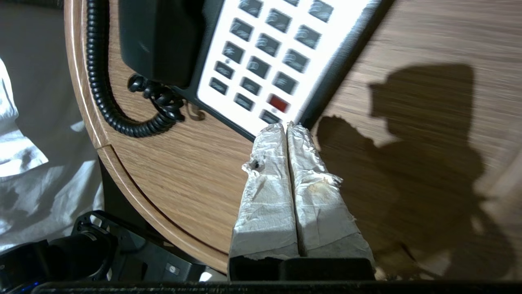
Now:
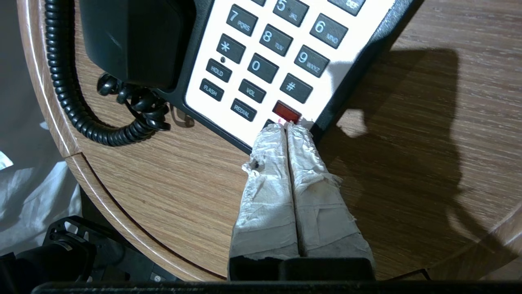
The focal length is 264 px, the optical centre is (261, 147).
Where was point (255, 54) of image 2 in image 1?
[252, 56]
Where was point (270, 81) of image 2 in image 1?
[264, 78]
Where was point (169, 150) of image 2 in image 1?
[184, 140]
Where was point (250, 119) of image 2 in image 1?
[250, 109]
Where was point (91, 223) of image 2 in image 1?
[113, 217]
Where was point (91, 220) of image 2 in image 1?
[113, 215]
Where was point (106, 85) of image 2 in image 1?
[134, 83]
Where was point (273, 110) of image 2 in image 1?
[267, 101]
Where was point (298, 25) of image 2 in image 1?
[285, 32]
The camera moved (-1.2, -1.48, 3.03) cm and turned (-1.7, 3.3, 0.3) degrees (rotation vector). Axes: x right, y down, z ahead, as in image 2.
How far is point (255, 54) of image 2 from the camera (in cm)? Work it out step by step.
Match in image 1: (252, 56)
Lens distortion: small
Without the rotation = (252, 56) rotated by (1.7, -3.3, -0.3) degrees = (236, 47)
Parallax in x = 236 − 255 = -19 px
Pixels from centre = 236 − 261 = -25 px
Depth = (focal length × move right − pixels from centre × move ahead) / parallax = (264 × (-1.2) − (-25) × 3.03) / (-19) = (-316.8 − (-75.75)) / (-19) = -241.05 / (-19) = 12.7 cm
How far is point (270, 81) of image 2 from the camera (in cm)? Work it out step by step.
Match in image 1: (264, 78)
Lens distortion: small
Without the rotation = (264, 78) rotated by (1.7, -3.3, -0.3) degrees = (248, 70)
Parallax in x = 248 − 270 = -22 px
Pixels from centre = 248 − 261 = -13 px
Depth = (focal length × move right − pixels from centre × move ahead) / parallax = (264 × (-1.2) − (-13) × 3.03) / (-22) = (-316.8 − (-39.39)) / (-22) = -277.41 / (-22) = 12.6 cm
